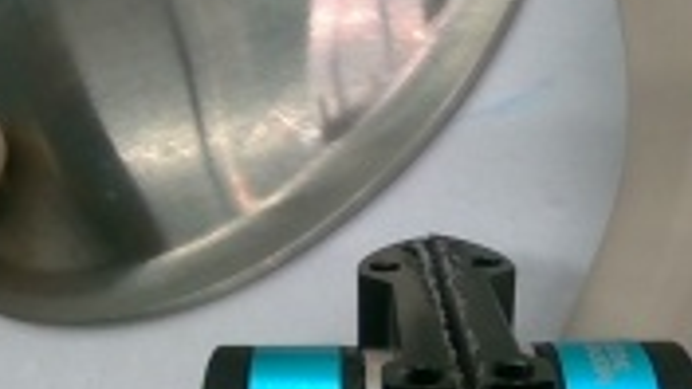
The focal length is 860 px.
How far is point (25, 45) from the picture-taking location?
16.4cm

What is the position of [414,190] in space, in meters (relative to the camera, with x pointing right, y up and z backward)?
(0.010, 0.000, -0.126)

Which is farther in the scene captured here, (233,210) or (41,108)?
(41,108)

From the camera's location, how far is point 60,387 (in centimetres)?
13.8

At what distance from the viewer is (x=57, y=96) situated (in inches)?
6.06

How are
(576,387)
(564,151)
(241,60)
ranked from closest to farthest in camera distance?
1. (576,387)
2. (564,151)
3. (241,60)

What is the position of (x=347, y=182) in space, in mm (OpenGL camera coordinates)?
(0, 2, -129)

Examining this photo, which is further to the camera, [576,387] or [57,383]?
[57,383]

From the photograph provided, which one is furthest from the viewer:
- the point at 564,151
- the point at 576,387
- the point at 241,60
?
the point at 241,60

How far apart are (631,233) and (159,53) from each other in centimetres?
8.7

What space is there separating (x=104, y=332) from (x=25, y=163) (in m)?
0.04

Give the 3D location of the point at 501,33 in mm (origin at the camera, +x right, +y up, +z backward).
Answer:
(23, 24, -132)

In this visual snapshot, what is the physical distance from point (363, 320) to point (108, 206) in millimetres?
62

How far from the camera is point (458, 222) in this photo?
0.397ft

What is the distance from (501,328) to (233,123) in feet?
0.23

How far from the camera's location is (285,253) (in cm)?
12.8

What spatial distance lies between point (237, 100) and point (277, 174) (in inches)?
0.60

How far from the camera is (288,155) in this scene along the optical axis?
0.430 ft

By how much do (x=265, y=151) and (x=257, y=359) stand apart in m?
0.05

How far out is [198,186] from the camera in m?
0.14

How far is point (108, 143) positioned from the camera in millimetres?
146

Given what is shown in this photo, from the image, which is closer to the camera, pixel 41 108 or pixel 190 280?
pixel 190 280

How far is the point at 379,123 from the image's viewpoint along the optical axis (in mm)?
130
